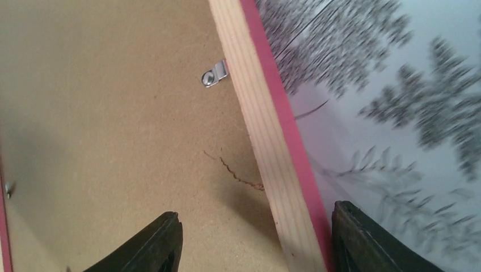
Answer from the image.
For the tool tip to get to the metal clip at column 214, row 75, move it 0.6 inches left, 1.9 inches up and 1.9 inches forward.
